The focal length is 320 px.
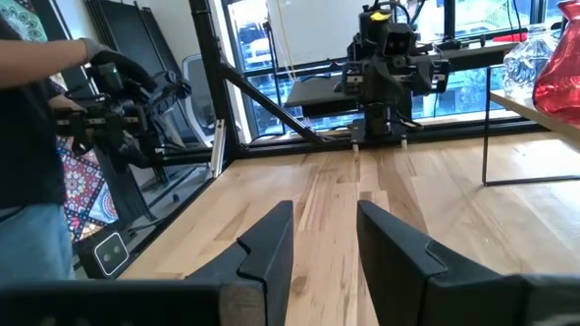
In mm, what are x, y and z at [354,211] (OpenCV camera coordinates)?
(98, 73, 482)

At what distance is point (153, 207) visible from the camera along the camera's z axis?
269.2 cm

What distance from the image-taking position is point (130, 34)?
3.120 m

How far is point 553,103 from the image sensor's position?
11.02 inches

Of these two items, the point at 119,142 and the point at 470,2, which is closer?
the point at 119,142

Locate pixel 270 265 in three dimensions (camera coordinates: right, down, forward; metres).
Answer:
(-0.004, 0.020, 0.062)

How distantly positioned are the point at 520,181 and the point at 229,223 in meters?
0.460

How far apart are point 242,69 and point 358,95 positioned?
3488mm

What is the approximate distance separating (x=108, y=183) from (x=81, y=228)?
356 mm

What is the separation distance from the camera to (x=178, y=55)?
369.1 cm

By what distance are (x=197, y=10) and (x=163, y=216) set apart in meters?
0.449

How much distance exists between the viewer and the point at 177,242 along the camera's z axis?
1.603ft

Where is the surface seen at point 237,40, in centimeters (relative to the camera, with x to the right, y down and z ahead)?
(-62.1, -143.7, 372.5)

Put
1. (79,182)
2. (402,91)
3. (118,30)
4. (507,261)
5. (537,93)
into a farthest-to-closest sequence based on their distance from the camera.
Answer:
(118,30) > (79,182) > (402,91) > (507,261) > (537,93)

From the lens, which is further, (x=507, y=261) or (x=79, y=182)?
(x=79, y=182)

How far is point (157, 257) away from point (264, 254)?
0.447 meters

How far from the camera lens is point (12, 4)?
184.8 centimetres

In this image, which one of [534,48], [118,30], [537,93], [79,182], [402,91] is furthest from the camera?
[118,30]

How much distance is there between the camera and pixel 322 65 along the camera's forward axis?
3.361 metres

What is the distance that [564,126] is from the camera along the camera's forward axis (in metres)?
0.272

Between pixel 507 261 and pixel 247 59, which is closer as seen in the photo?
pixel 507 261

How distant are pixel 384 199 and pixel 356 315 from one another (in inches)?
9.15

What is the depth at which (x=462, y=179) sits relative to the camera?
518 millimetres
